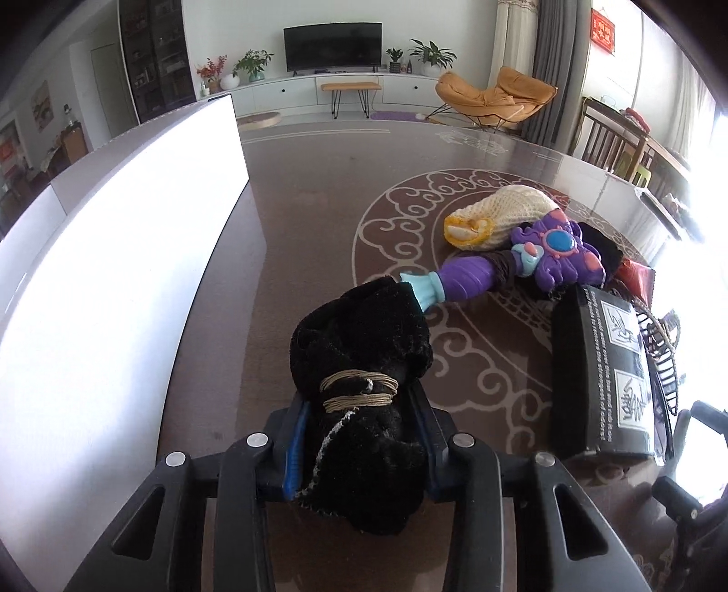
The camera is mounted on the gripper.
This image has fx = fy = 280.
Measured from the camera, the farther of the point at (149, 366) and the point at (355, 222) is the point at (355, 222).
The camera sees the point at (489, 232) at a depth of 16.4 centimeters.
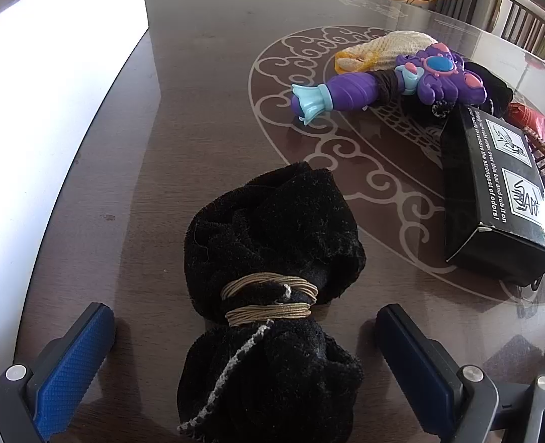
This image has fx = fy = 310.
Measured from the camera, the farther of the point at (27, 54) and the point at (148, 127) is the point at (148, 127).
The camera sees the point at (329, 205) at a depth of 9.9 centimeters.
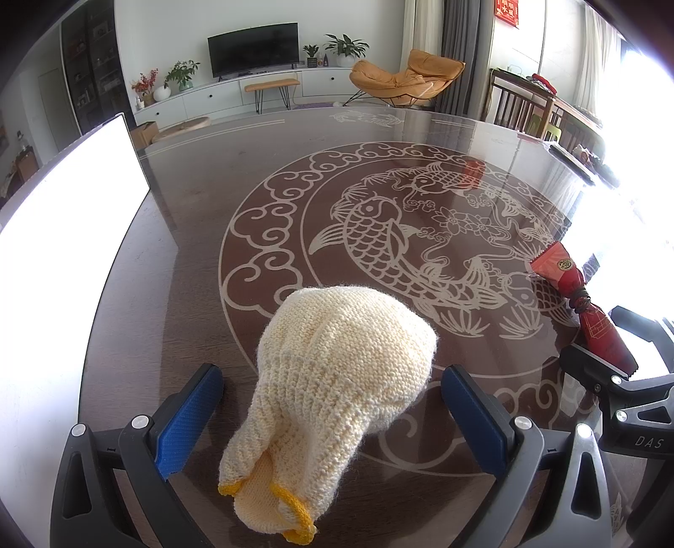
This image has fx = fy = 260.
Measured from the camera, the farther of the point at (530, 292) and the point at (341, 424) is the point at (530, 292).
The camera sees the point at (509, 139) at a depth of 34.7 centimeters.
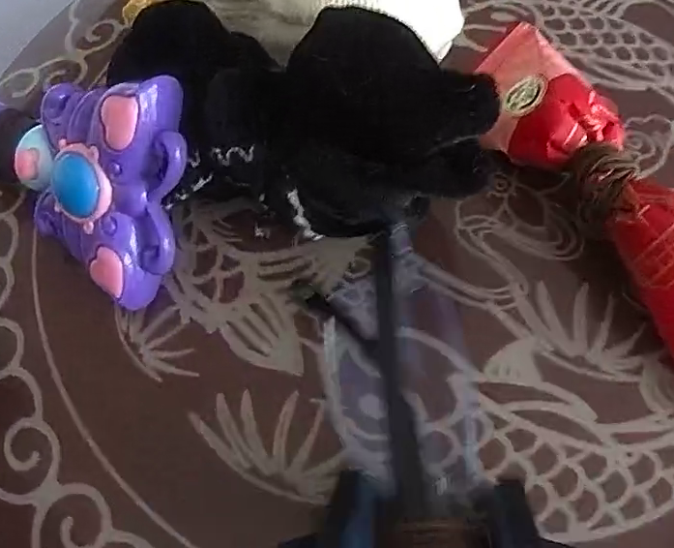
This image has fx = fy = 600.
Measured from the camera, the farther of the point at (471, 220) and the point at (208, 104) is the point at (471, 220).
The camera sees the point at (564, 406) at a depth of 12.0 centimeters.
